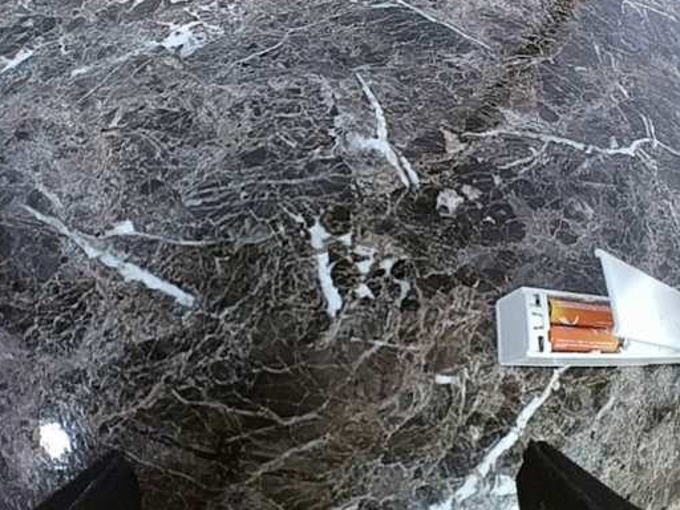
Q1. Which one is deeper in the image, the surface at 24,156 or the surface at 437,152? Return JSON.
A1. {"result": "surface at 437,152"}

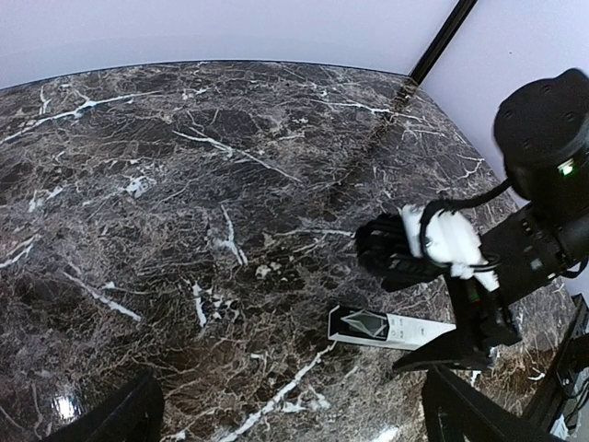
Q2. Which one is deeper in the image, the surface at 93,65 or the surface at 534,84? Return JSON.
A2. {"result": "surface at 93,65"}

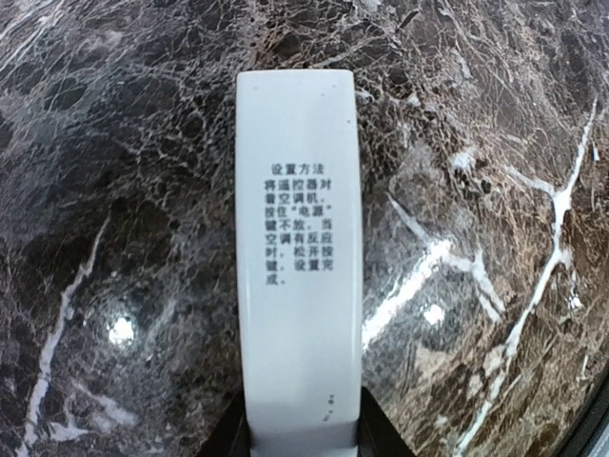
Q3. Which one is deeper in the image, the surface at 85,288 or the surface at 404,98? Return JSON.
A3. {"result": "surface at 404,98"}

